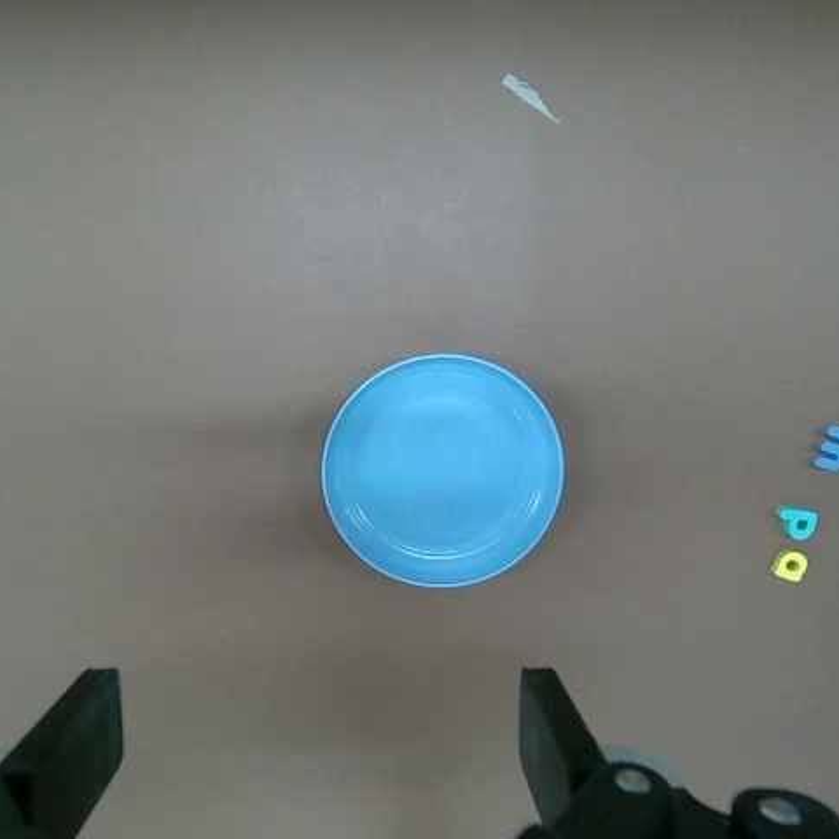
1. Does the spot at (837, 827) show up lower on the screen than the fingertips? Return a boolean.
True.
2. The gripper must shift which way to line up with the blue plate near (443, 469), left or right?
Pretty sure it's right.
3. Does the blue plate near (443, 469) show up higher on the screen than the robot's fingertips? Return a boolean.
True.
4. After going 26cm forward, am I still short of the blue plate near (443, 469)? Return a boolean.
true
